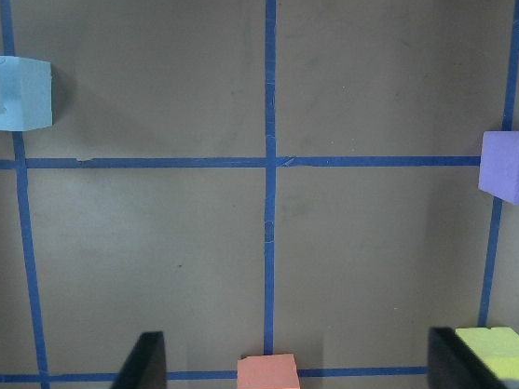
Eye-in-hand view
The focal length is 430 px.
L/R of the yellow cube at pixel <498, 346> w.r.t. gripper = right
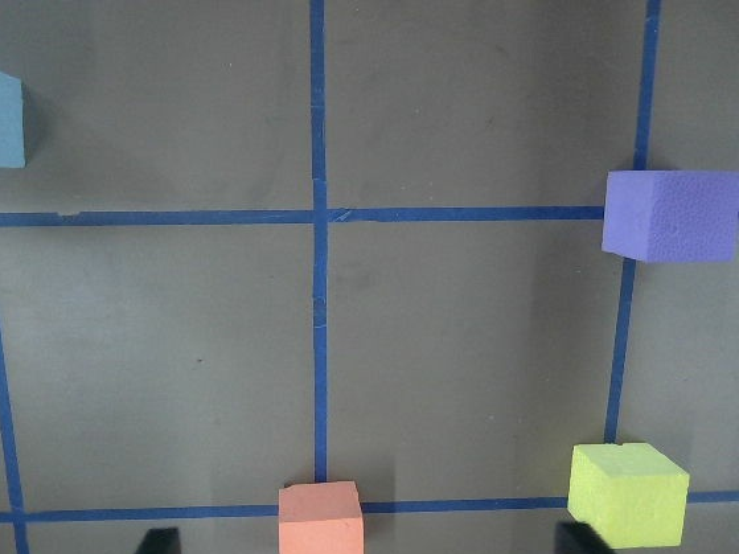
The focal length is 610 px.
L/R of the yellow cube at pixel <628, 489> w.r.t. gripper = right
